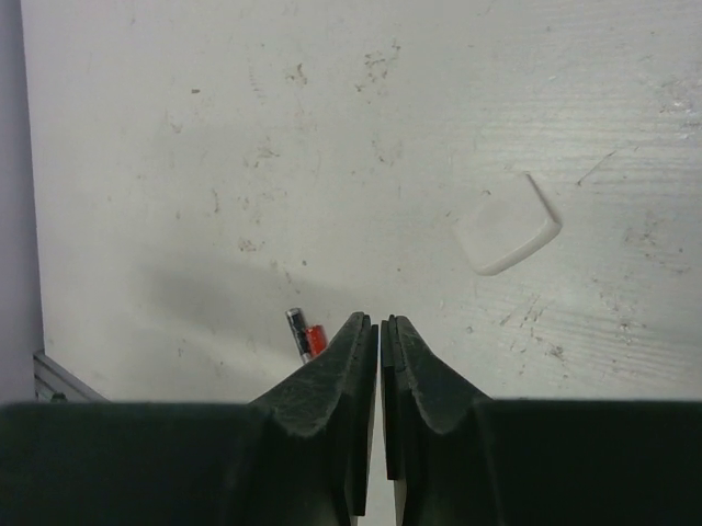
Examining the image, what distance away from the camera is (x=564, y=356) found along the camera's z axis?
225 mm

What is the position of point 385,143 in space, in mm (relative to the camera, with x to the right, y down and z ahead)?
(21, -71, 282)

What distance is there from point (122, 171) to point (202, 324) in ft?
0.636

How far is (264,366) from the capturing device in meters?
0.382

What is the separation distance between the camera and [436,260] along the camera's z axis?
26.8 cm

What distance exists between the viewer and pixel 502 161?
0.236 m

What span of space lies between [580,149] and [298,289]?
0.209m

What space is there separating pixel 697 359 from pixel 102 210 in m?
0.560

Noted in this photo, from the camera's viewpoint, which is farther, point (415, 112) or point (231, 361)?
point (231, 361)

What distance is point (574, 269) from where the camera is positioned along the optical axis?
21.8 cm

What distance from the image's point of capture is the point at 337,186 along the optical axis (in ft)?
1.023

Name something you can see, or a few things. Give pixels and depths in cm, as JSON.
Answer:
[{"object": "batteries", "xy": [303, 332], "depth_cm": 34.0}]

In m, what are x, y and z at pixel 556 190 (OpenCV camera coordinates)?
(0.098, -0.035, 0.219)

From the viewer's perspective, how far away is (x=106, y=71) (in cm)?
50.6

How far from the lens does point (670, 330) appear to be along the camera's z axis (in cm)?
19.3

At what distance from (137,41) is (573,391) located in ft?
1.548

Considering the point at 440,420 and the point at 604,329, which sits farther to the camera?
the point at 604,329

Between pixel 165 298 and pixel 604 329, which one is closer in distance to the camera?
pixel 604 329
